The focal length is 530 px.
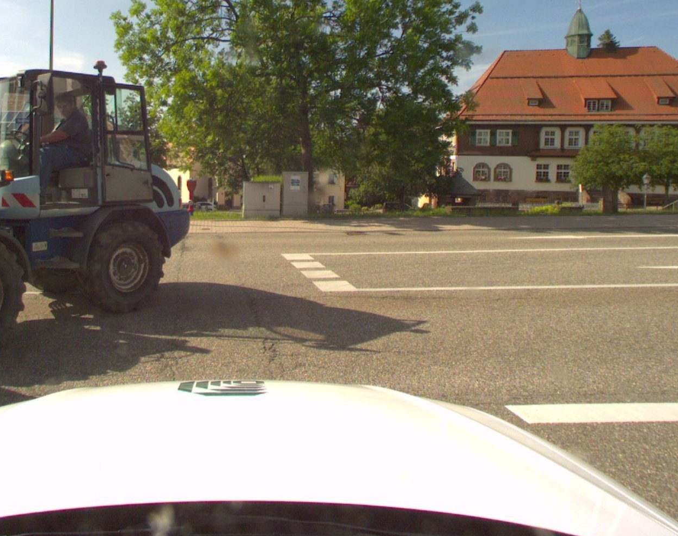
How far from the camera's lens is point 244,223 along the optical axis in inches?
579

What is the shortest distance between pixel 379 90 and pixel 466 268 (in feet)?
31.8

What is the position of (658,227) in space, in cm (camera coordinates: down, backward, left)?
(-124, -1667, -821)

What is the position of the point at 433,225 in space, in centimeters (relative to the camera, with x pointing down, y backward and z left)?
(-122, -1553, -240)

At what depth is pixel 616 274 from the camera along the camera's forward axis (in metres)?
9.30

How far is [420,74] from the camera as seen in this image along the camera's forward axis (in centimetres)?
1898

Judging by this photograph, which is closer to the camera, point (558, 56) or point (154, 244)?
point (154, 244)

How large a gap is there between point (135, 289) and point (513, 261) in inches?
268

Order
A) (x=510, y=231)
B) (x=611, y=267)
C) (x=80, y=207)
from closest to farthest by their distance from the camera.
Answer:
(x=80, y=207) < (x=611, y=267) < (x=510, y=231)

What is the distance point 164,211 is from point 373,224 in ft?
31.1

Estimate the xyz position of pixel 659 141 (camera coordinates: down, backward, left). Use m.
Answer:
(-11.23, -52.30, -26.58)

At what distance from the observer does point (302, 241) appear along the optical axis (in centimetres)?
1178

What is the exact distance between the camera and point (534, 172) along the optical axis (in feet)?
200

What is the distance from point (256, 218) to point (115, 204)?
1024 centimetres

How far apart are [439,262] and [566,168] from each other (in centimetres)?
5627

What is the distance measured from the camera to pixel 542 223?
54.7 feet

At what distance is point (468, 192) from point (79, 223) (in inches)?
1981

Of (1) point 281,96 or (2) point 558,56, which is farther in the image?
(2) point 558,56

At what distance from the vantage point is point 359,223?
15.3m

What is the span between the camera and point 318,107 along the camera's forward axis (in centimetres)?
1867

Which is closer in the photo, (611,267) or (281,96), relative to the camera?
(611,267)

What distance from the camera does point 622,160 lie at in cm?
5168

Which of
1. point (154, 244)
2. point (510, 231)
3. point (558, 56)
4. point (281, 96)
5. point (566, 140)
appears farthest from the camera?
point (558, 56)
